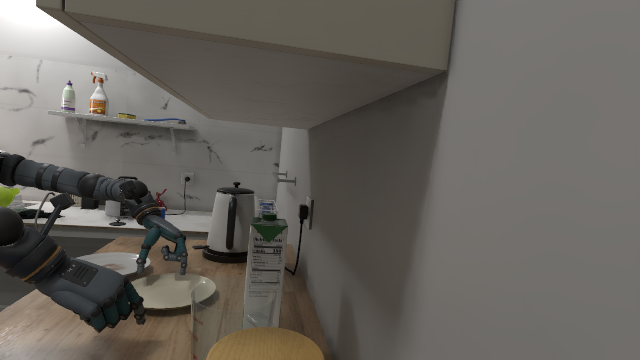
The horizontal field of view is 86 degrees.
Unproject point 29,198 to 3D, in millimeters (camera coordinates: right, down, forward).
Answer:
(-1875, 119, 2209)

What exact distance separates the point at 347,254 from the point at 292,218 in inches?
33.25

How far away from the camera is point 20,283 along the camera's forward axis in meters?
2.241

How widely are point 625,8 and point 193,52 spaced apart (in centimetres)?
31.7

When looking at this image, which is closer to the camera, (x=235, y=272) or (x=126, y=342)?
(x=126, y=342)

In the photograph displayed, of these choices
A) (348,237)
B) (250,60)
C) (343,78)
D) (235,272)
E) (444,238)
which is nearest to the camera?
(444,238)

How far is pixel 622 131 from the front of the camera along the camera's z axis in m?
0.158

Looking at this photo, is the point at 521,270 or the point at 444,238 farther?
the point at 444,238

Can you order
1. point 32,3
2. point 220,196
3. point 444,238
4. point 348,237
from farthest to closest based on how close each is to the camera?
point 32,3 → point 220,196 → point 348,237 → point 444,238

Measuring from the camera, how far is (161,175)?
2.341 meters

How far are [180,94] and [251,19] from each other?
0.401m

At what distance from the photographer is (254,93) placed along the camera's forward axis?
1.751 ft

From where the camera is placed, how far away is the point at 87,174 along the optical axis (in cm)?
103.2

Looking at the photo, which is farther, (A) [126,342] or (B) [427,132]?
(A) [126,342]

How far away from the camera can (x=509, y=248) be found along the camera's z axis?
0.221 m

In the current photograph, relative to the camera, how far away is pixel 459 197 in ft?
0.915

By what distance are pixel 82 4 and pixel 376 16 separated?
228mm

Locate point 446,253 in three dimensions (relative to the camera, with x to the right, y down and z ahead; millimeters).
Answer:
(107, 62, 291)

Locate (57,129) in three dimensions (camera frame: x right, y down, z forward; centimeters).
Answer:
(-169.1, -32.5, 220.4)

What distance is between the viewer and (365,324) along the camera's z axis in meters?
0.469

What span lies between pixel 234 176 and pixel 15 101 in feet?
4.642

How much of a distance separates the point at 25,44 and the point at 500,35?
2833mm

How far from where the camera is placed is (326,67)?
338mm
